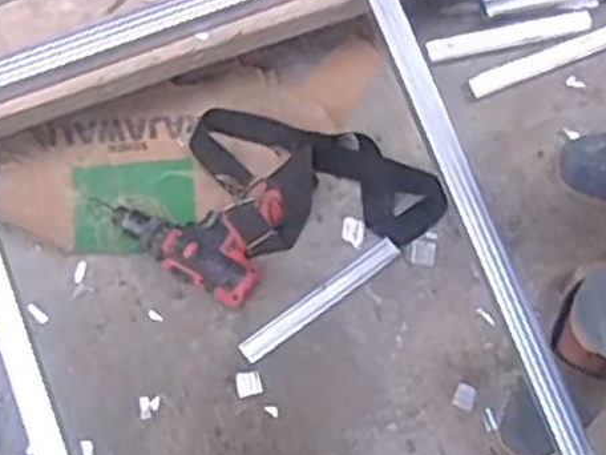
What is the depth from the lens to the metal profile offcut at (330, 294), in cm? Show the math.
Edges: (242, 357), (391, 242)
Actual size across the view ≈ 22.8 cm
Size in the image = sqrt((391 - 242)^2 + (357 - 242)^2) = 188 px
Focal length ≈ 930 px
Distance from the camera = focal length * actual size / size in the image = 930 * 22.8 / 188 = 112.8 cm
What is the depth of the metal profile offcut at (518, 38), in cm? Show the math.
Edges: (426, 54), (592, 19)
Actual size across the view ≈ 21.8 cm
Size in the image = sqrt((592 - 426)^2 + (54 - 19)^2) = 170 px
Distance from the camera = focal length * actual size / size in the image = 930 * 21.8 / 170 = 119.3 cm
